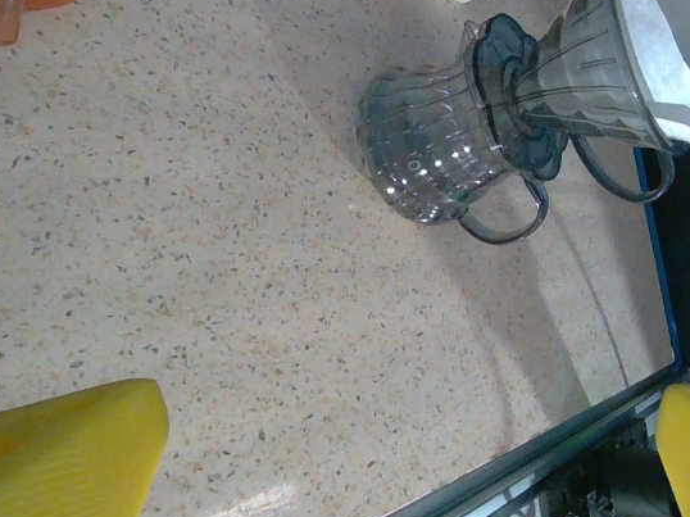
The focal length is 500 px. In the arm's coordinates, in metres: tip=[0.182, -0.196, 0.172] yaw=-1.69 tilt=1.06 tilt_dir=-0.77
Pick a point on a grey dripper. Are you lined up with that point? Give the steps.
Grey dripper: pixel (594, 60)
Spot straight below the gripper: (118, 390)
Offset right in the image: about 0.118 m
Offset up in the image: about 0.137 m
Image right, in the arm's axes = (cos(yaw), sin(yaw)) = (cos(-1.69), sin(-1.69)) = (-0.119, -0.993)
Image up, in the arm's axes = (-sin(yaw), cos(yaw)) = (0.993, -0.119)
Move = offset right * image right + offset up * image up = 0.118 * (-0.119, -0.993) + 0.137 * (0.993, -0.119) = (0.122, -0.133) m
New position = tip + move = (0.182, -0.196) + (0.122, -0.133) = (0.304, -0.329) m
Length of the move = sqrt(0.122^2 + (-0.133)^2) = 0.180 m
Lined up (within 0.02 m)? 0.180 >= 0.02, so no
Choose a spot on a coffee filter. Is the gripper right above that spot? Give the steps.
Coffee filter: pixel (666, 41)
Spot straight below the gripper: (118, 390)
Offset right in the image: about 0.115 m
Offset up in the image: about 0.131 m
Image right, in the arm's axes = (cos(yaw), sin(yaw)) = (cos(-1.69), sin(-1.69)) = (-0.119, -0.993)
Image up, in the arm's axes = (-sin(yaw), cos(yaw)) = (0.993, -0.119)
Move = offset right * image right + offset up * image up = 0.115 * (-0.119, -0.993) + 0.131 * (0.993, -0.119) = (0.116, -0.130) m
New position = tip + move = (0.182, -0.196) + (0.116, -0.130) = (0.298, -0.326) m
Length of the move = sqrt(0.116^2 + (-0.130)^2) = 0.174 m
Lined up (within 0.02 m)? 0.174 >= 0.02, so no
